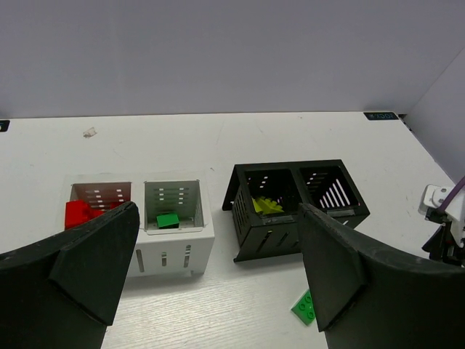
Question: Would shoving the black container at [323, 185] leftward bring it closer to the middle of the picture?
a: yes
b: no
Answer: a

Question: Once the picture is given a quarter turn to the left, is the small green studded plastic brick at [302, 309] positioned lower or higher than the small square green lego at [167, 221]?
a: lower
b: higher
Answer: b

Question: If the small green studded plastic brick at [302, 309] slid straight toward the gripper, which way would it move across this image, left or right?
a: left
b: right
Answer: a

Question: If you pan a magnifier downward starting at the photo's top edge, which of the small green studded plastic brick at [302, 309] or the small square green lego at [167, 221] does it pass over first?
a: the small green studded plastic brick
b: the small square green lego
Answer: b

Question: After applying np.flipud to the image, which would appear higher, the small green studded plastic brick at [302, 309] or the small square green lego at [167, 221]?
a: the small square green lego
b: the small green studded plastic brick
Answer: b

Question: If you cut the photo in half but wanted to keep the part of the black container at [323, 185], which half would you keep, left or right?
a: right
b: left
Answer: a

